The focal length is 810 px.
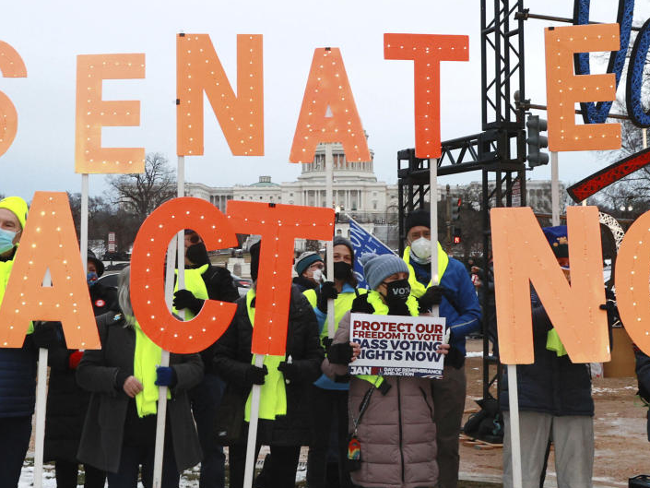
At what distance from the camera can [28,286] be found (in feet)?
14.0

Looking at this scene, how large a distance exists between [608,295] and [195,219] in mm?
7741

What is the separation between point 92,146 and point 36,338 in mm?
1272

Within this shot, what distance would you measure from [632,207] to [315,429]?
87.0 ft

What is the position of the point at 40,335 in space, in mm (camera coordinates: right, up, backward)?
(-1461, -473, -4281)

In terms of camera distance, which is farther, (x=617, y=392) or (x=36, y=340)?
(x=617, y=392)

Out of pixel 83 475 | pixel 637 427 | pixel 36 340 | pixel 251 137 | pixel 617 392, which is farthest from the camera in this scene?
pixel 617 392

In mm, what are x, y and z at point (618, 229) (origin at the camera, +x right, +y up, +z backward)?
(3594, 182, -9691)

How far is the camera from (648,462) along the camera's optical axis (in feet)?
27.0

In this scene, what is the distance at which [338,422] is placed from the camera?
18.4ft

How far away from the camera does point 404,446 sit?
14.3ft

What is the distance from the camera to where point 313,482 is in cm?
563

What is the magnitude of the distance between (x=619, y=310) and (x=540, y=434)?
2.81 feet

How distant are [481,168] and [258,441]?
5787 millimetres

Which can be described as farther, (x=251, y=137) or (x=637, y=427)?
(x=637, y=427)

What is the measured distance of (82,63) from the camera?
199 inches

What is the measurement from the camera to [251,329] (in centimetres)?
479

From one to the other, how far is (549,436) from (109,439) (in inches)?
97.3

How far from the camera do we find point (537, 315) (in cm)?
455

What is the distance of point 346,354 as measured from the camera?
14.6 ft

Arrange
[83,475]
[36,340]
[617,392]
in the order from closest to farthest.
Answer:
1. [36,340]
2. [83,475]
3. [617,392]

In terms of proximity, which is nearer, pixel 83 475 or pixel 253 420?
pixel 253 420

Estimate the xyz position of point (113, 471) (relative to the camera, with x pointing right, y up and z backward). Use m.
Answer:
(-1.10, -1.20, -4.31)
